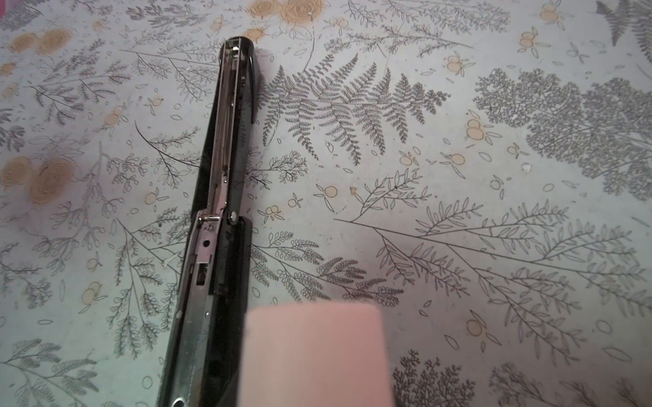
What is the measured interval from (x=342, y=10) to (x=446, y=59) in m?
0.11

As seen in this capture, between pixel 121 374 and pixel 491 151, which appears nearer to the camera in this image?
pixel 121 374

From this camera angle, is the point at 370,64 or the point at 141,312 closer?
the point at 141,312

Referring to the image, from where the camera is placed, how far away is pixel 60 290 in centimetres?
15.7

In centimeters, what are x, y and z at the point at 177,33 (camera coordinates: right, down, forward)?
(-15.5, -16.5, 24.2)

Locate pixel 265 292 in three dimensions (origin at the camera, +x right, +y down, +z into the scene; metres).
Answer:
(-0.038, 0.051, 0.151)

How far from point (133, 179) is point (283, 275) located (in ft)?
0.47

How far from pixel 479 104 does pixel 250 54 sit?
178 millimetres

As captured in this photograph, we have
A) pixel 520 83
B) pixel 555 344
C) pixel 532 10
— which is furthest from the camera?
pixel 532 10

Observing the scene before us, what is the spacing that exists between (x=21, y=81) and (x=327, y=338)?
38.9cm

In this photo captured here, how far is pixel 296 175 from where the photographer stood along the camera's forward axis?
0.18 m

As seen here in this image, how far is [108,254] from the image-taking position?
0.16 metres

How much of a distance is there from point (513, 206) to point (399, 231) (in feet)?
0.23

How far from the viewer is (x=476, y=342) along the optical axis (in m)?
0.14

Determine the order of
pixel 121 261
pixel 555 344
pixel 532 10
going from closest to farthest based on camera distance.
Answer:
pixel 555 344 → pixel 121 261 → pixel 532 10

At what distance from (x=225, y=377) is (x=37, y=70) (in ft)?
1.15

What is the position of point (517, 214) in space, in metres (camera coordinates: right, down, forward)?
(0.116, 0.006, 0.158)

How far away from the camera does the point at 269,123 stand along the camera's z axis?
0.637ft

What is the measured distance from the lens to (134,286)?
156 millimetres

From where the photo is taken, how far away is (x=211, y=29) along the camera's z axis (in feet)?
0.79

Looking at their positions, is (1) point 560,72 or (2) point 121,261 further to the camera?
(1) point 560,72

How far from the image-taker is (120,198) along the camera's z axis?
17.9cm

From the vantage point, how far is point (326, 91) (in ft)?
0.66
